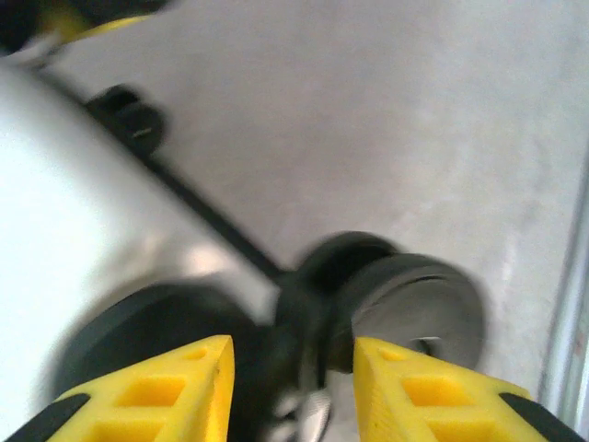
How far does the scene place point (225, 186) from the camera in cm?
34.3

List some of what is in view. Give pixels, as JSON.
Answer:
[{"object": "black wheel mount", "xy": [304, 314]}]

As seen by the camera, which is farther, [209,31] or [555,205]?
[209,31]

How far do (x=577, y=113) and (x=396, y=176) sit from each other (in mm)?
176

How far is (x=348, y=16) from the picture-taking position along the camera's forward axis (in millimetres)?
382

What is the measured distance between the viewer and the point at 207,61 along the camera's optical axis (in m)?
0.384

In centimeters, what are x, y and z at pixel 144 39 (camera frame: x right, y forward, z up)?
(-16.2, 40.1, 20.5)

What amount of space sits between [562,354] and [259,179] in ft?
0.941

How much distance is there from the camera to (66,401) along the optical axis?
0.200 ft

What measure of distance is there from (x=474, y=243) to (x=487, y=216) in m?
0.027

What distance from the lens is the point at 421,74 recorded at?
35.5cm

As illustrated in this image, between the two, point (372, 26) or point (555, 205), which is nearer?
point (555, 205)

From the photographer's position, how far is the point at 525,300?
29.0 cm

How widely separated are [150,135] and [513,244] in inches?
12.80

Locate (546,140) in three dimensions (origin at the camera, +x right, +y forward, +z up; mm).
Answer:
(233, 324, 74)

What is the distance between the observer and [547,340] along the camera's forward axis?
0.281m

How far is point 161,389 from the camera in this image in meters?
0.071

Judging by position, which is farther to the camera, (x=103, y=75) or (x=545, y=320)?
(x=103, y=75)
